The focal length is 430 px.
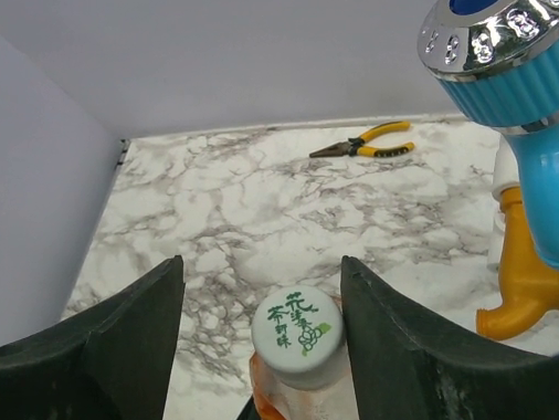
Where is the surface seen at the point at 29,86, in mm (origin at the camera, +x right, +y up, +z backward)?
(-432, 213, -739)

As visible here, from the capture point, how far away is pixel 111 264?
762 mm

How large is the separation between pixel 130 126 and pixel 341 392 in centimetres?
84.0

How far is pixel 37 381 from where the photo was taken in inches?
2.35

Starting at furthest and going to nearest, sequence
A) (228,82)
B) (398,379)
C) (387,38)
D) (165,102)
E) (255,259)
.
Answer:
(165,102), (228,82), (255,259), (387,38), (398,379)

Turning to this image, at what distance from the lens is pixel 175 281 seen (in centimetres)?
13.6

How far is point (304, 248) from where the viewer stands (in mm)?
648

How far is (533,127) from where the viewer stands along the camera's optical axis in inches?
4.37

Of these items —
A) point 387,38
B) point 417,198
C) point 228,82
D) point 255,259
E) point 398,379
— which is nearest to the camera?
point 398,379

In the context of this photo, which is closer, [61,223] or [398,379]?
[398,379]

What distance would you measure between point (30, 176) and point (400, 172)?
616mm

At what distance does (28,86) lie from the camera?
737 mm

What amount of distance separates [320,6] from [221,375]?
0.510m

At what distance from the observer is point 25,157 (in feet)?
2.400

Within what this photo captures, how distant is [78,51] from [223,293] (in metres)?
0.462

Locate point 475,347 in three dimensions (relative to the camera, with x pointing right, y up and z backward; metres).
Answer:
(0.033, -0.023, -0.072)

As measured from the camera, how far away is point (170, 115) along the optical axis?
825mm

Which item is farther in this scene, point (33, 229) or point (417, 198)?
point (33, 229)

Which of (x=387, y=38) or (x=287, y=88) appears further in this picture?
(x=287, y=88)

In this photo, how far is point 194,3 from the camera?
582 mm

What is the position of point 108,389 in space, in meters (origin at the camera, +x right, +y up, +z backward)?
(-0.033, -0.035, -0.084)

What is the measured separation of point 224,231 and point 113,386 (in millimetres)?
627

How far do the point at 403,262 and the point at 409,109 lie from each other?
0.836 feet
